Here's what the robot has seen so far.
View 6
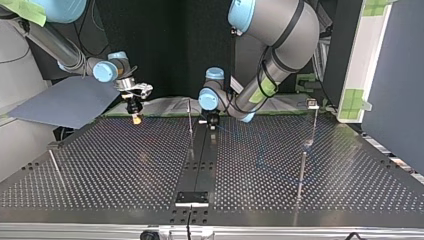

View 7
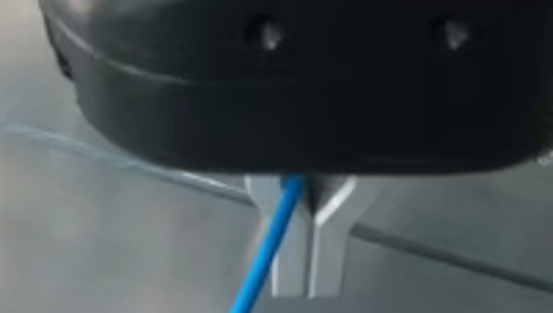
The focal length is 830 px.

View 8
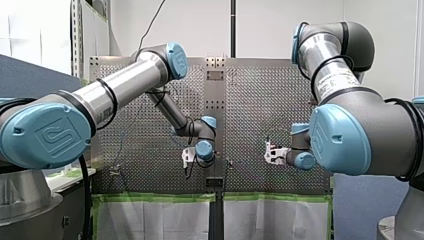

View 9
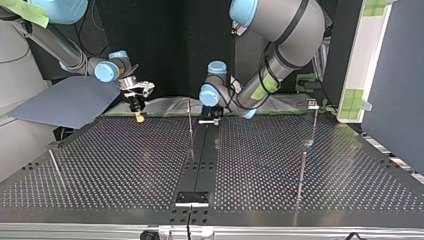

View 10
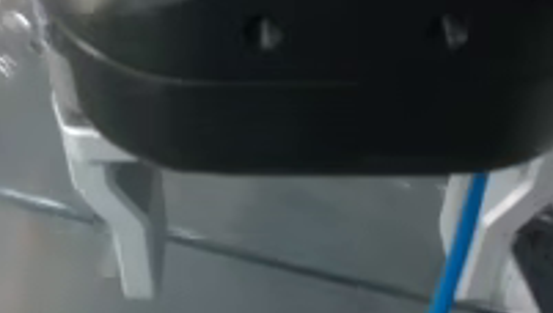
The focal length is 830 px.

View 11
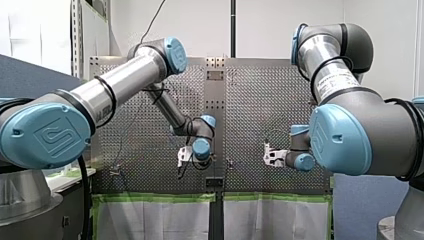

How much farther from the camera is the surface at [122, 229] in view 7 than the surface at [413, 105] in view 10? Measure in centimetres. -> 8.2cm
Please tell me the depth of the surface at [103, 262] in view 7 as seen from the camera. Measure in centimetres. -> 15.9cm
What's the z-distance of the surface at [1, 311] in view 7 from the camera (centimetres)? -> 14.2cm
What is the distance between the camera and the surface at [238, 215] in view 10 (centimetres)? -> 24.2cm
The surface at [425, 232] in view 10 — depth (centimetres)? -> 27.7cm
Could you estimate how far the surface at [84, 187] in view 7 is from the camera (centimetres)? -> 17.4cm
